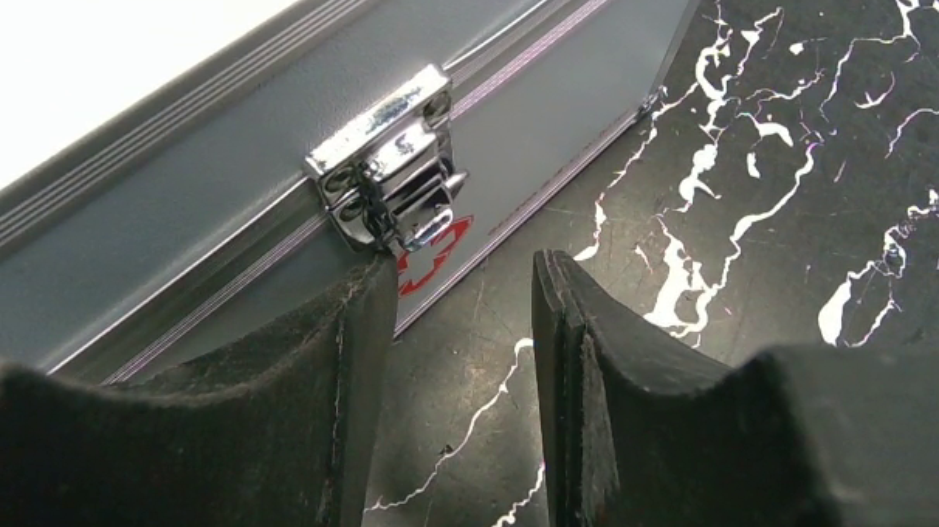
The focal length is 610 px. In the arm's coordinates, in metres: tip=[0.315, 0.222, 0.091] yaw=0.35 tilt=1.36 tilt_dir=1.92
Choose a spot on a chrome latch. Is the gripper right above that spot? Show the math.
Chrome latch: pixel (388, 174)
Going straight down, the gripper lands at: (469, 337)
Offset right in the picture ~ -0.011 m
Offset up in the picture ~ -0.002 m
Picture right, in the arm's axes = (cos(yaw), sin(yaw)) = (cos(0.35), sin(0.35)) = (0.939, 0.343)
Picture up, in the arm's axes = (-sin(yaw), cos(yaw)) = (-0.343, 0.939)
Move = offset right * picture right + offset up * picture up = -0.011 * (0.939, 0.343) + (-0.002) * (-0.343, 0.939) = (-0.010, -0.006) m
Goal = tip + move = (0.315, 0.222) + (-0.010, -0.006) = (0.305, 0.216) m
Length of the move = sqrt((-0.010)**2 + (-0.006)**2) = 0.012 m
Lined up (within 0.02 m)? 0.012 < 0.02, so yes
